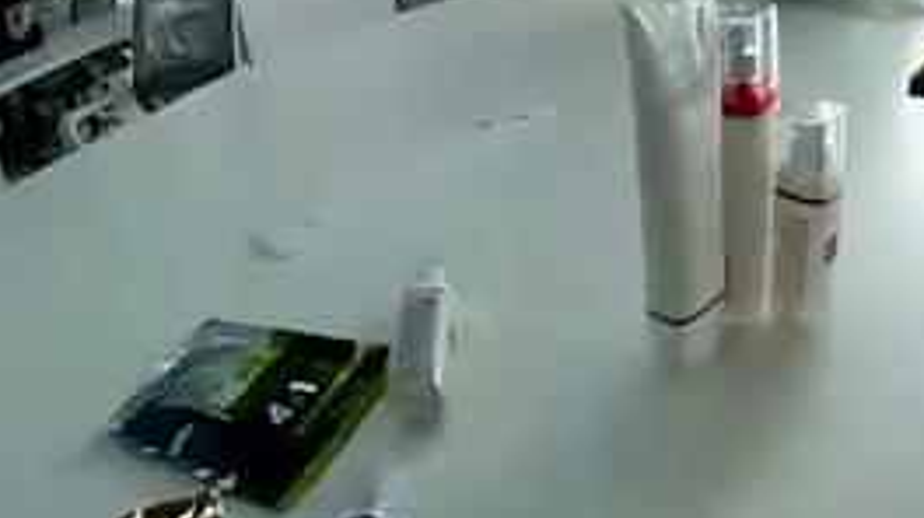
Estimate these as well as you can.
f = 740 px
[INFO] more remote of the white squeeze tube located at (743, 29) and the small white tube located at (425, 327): small white tube
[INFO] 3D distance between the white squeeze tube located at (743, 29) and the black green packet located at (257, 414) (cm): 30.8
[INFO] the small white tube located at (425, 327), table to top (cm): 2.9
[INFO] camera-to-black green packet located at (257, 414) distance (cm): 36.3
